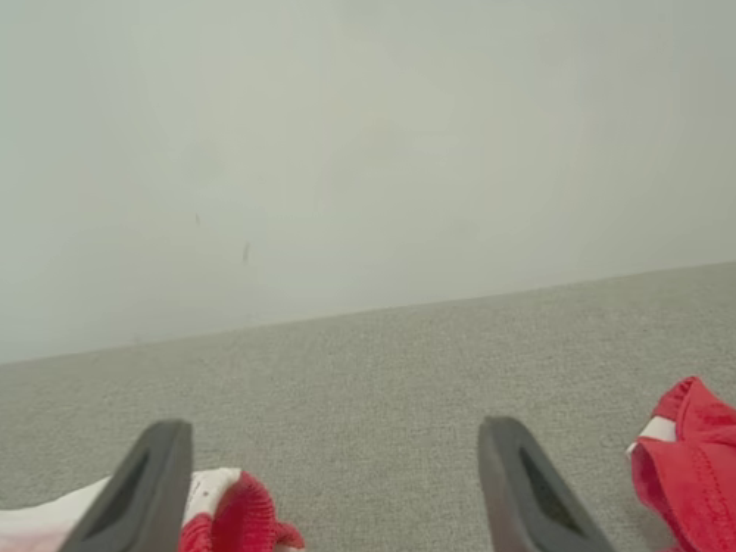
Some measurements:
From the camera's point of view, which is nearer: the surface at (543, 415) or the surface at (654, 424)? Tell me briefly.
the surface at (654, 424)
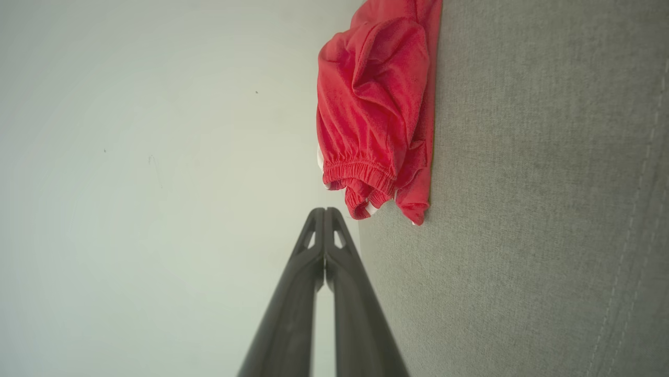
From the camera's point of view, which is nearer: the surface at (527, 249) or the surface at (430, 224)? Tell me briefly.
the surface at (527, 249)
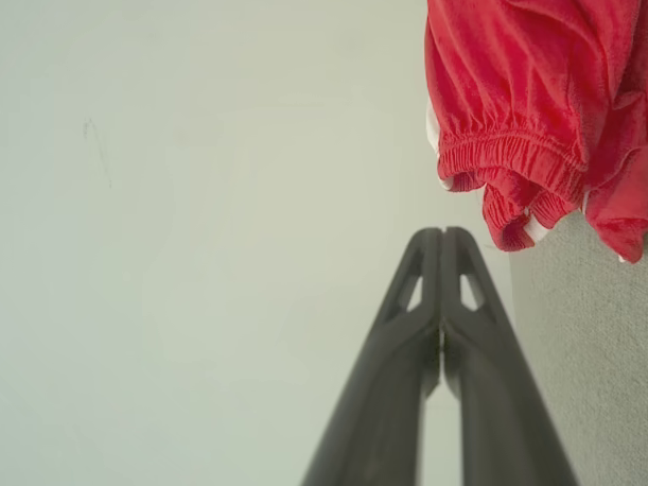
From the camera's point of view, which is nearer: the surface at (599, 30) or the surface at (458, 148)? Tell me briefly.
the surface at (599, 30)
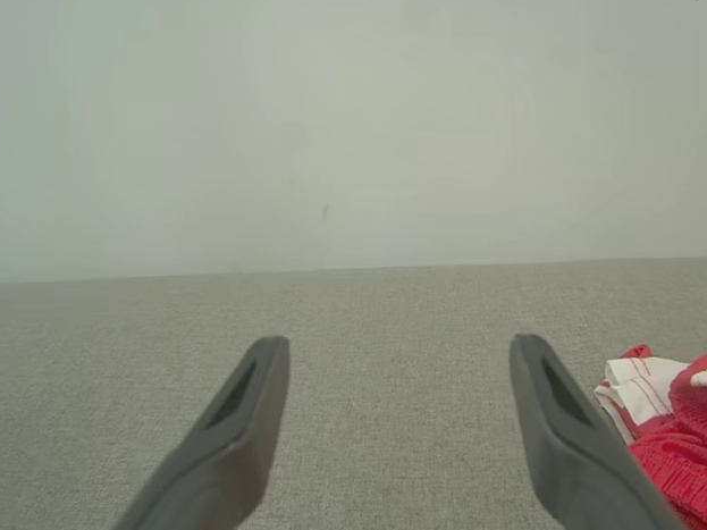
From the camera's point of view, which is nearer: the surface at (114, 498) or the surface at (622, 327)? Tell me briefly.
the surface at (114, 498)
